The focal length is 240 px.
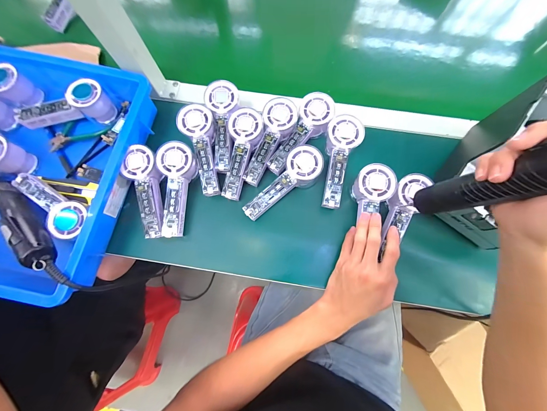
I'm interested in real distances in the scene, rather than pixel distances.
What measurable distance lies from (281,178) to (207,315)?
101.1cm

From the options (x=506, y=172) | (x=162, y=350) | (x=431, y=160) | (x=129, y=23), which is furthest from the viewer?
(x=162, y=350)

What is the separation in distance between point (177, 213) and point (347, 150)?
0.29m

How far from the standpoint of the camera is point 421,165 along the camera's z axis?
439 millimetres

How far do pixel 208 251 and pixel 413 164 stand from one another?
1.335ft

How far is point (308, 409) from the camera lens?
1.218 feet

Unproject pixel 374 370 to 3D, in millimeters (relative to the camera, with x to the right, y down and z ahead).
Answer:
(204, 330, 480)

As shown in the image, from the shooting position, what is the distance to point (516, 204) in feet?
0.69

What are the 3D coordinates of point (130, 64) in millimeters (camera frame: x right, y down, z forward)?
(-237, -233, 395)

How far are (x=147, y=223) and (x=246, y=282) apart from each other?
0.85 metres

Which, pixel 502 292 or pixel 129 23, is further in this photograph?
pixel 129 23

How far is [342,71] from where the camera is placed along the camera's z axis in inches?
84.94

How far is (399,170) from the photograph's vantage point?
45.3cm

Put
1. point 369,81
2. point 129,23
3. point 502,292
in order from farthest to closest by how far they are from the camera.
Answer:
point 369,81
point 129,23
point 502,292

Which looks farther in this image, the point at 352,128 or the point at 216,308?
the point at 216,308

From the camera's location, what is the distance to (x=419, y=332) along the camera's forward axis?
2.495 ft

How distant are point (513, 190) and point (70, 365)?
2.527 ft

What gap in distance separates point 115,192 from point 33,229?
0.11 meters

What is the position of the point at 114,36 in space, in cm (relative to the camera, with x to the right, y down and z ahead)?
(-23.2, -24.5, 34.7)

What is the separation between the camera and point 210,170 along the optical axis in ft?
1.29

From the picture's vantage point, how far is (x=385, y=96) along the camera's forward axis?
77.37 inches

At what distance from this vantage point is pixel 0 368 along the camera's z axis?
1.321 ft

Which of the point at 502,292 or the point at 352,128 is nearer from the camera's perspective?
the point at 502,292
